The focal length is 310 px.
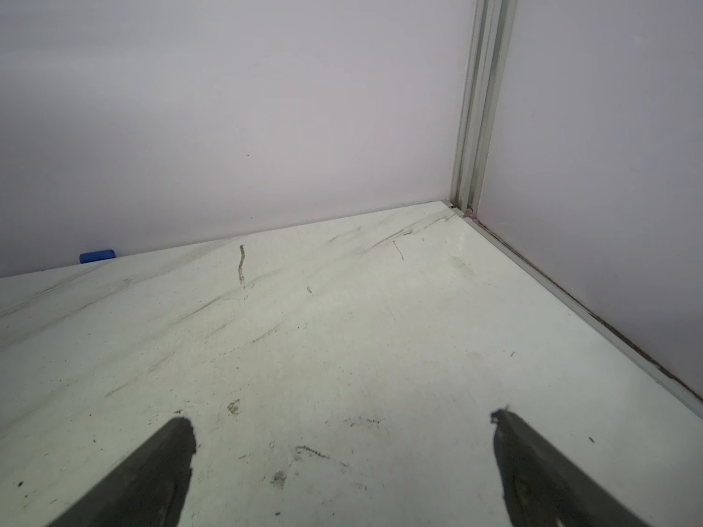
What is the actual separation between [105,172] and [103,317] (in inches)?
6.42

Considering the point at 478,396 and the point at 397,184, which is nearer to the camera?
the point at 478,396

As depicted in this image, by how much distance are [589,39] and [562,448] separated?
321 mm

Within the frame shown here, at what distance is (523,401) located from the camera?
21.8 cm

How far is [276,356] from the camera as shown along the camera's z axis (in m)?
0.25

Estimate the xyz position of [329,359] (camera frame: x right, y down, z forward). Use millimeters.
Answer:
(-17, 69, 245)

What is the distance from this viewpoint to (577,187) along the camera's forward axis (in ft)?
1.08

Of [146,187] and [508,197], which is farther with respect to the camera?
[508,197]

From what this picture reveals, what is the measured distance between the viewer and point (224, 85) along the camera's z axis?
333mm

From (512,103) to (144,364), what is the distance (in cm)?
45.9

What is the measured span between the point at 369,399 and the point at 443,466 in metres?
0.06

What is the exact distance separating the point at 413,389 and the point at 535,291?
161 mm

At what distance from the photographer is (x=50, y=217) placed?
0.35 metres

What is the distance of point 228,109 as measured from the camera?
1.137 ft

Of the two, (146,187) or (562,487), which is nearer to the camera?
(562,487)

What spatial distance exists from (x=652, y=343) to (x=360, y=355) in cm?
26.5

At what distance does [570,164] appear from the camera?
33.1cm

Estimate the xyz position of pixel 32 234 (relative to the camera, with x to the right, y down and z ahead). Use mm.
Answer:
(-375, -32, 352)

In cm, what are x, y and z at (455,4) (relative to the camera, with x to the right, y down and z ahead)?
(12.0, -28.3, 36.0)

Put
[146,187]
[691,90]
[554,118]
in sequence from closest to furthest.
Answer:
[691,90] < [554,118] < [146,187]

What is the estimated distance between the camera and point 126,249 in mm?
393

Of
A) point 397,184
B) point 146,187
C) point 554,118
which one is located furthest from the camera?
point 397,184

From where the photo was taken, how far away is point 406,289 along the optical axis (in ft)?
1.00
